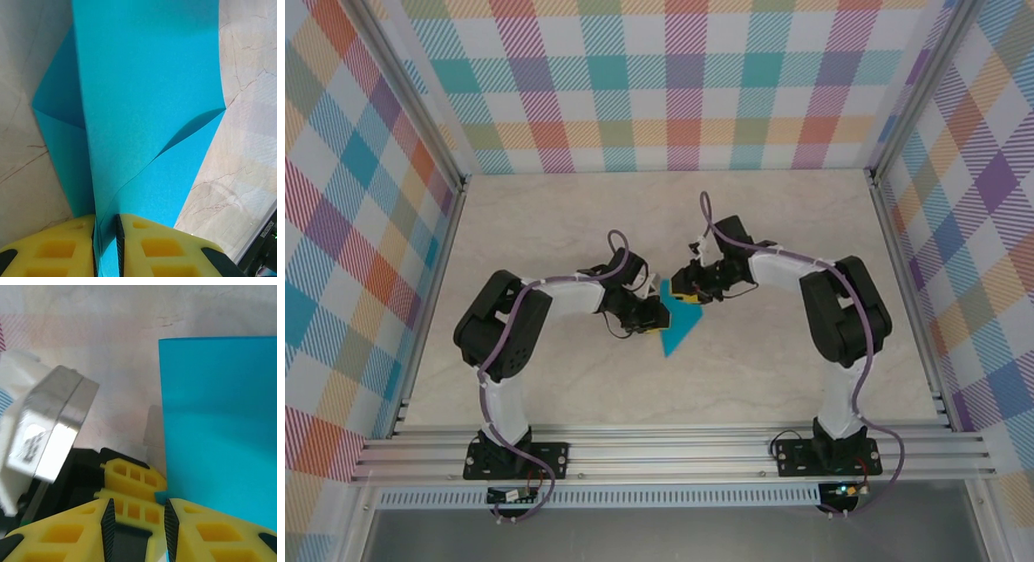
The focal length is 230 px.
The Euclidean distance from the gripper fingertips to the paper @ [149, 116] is 0.048 m.
